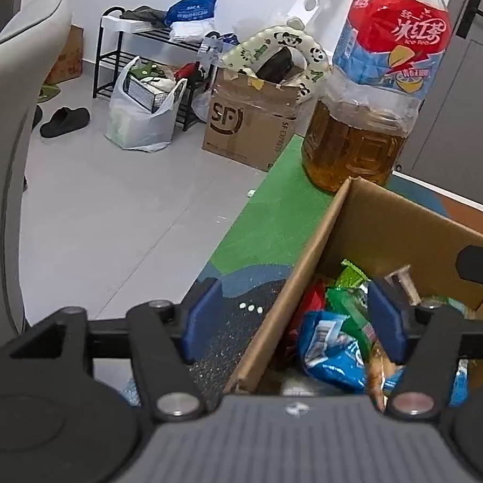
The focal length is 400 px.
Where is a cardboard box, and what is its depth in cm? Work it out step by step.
Location: (253, 114)
Endpoints: (209, 111), (293, 132)
Apparent size = √((293 − 209)² + (132 − 111)²) = 87 px
Actual size ≈ 38.7 cm
Distance = focal length × actual size ÷ apparent size = 400 × 38.7 ÷ 87 = 177.9 cm
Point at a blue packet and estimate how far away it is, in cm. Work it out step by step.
Location: (331, 358)
Endpoints: (297, 352), (360, 352)
Apparent size = 360 − 297 = 63 px
Actual size ≈ 3.6 cm
Distance = focal length × actual size ÷ apparent size = 400 × 3.6 ÷ 63 = 22.9 cm
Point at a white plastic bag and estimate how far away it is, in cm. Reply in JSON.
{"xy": [133, 129], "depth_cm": 162.8}
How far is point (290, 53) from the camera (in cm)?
153.7
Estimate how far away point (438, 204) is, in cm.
53.2
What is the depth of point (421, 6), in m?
0.354
